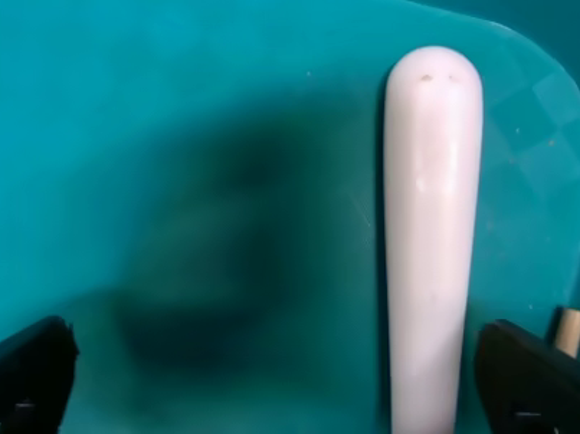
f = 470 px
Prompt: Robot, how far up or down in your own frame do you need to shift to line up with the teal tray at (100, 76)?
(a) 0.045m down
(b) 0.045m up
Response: b

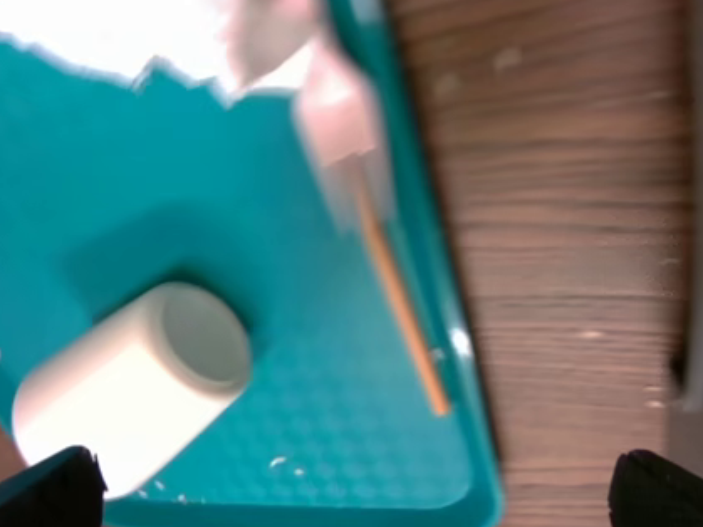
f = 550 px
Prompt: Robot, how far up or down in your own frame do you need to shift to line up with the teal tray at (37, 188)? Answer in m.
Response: 0.006m up

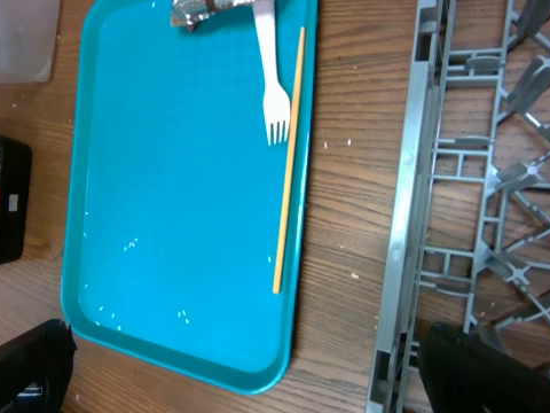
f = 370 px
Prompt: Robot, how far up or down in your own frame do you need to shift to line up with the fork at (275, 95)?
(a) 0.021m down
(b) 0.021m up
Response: b

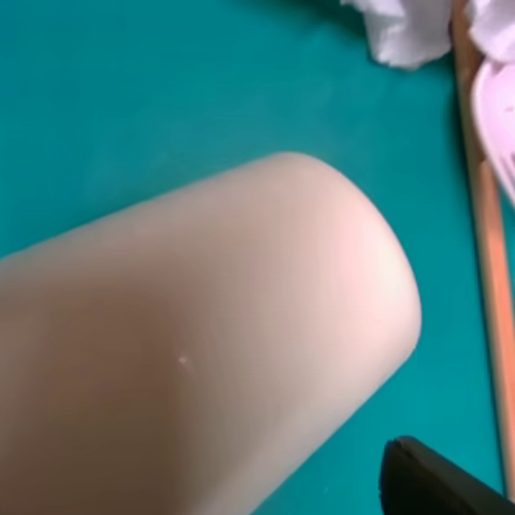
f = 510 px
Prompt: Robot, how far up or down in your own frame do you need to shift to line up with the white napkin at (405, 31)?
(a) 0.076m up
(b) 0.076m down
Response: a

